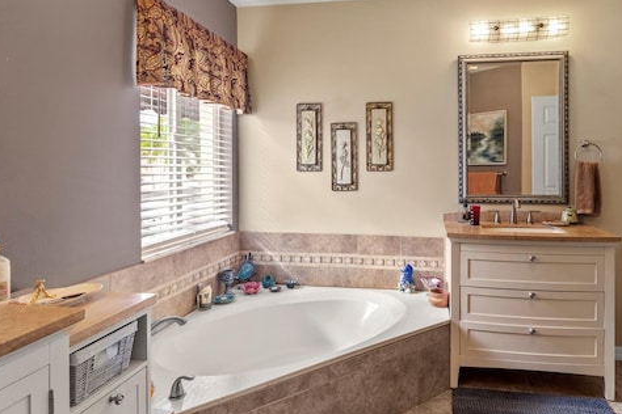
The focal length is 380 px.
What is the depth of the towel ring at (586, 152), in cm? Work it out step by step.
Edge pixels: (574, 151), (602, 151)
True size: about 19.8 cm
Size in pixels = 602 - 574 = 28 px
Distance = focal length * true size / size in pixels = 380 * 19.8 / 28 = 268.7 cm
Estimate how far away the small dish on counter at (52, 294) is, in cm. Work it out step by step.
Edge pixels: (10, 302), (103, 286)
True size: about 32.2 cm
Size in pixels = sqrt((103 - 10)^2 + (302 - 286)^2) = 94 px
Distance = focal length * true size / size in pixels = 380 * 32.2 / 94 = 130.2 cm
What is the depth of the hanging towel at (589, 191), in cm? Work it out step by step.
Edge pixels: (588, 161), (588, 216)
True size: about 37.2 cm
Size in pixels = 216 - 161 = 55 px
Distance = focal length * true size / size in pixels = 380 * 37.2 / 55 = 257.0 cm
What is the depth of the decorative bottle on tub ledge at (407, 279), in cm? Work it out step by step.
Edge pixels: (406, 262), (406, 292)
True size: about 21.5 cm
Size in pixels = 292 - 262 = 30 px
Distance = focal length * true size / size in pixels = 380 * 21.5 / 30 = 272.3 cm
